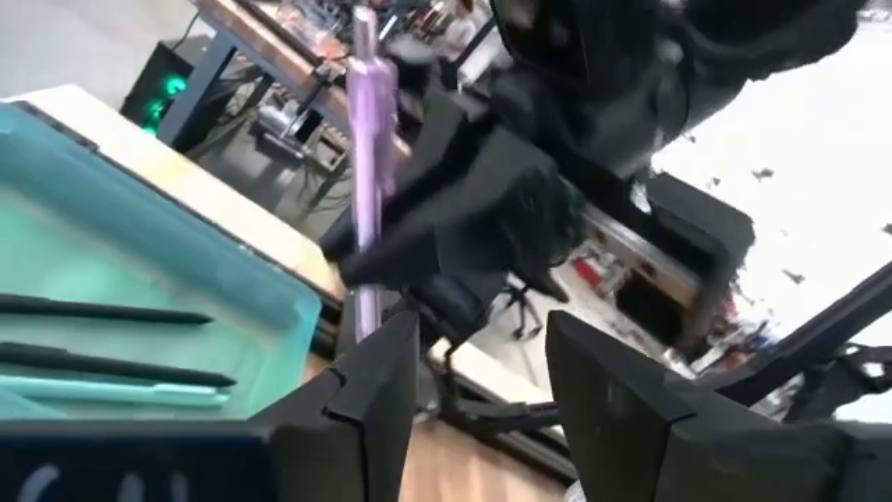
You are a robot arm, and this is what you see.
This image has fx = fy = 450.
Does the mint-green translucent bin at (103, 244) lie farther from the camera than the glossy translucent purple pen at (367, 221), or closer to it?
A) closer B) farther
B) farther
In the photo, does the glossy translucent purple pen at (367, 221) lie right or left of the mint-green translucent bin at (103, 244)?
A) left B) right
B) right
For the gripper to reach the glossy translucent purple pen at (367, 221), is the correct image-space direction down or up?
A) up B) down
A) up
